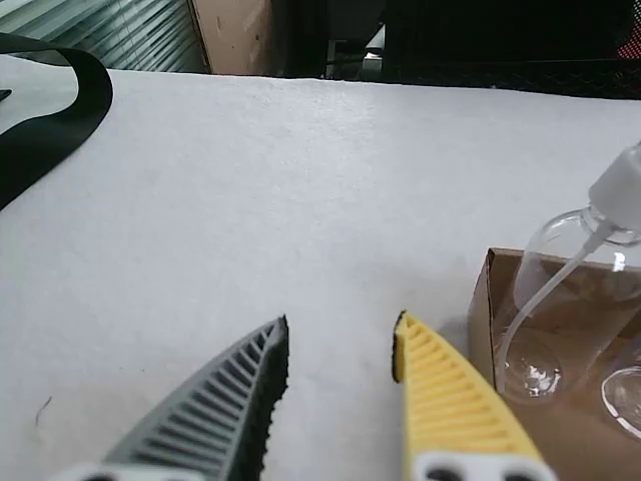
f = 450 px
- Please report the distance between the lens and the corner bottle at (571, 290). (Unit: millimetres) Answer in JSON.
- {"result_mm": 171}
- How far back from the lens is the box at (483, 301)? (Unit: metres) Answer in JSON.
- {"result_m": 0.221}
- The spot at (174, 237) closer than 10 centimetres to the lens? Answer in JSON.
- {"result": false}
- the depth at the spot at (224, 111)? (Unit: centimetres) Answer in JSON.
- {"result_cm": 44.1}
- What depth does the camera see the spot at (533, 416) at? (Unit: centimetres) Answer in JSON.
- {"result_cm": 22.5}
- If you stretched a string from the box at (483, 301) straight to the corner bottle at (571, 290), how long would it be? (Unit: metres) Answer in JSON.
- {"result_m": 0.053}
